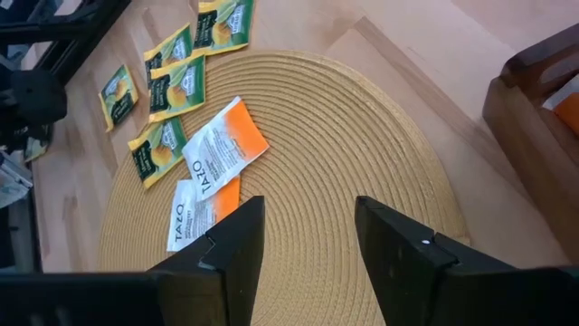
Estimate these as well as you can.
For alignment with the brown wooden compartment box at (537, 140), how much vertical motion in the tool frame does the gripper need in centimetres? I'd say 2.0 centimeters up.
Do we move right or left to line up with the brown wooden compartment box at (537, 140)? Confirmed: right.
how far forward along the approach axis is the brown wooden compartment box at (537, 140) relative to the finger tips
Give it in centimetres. It's 2.5 centimeters.
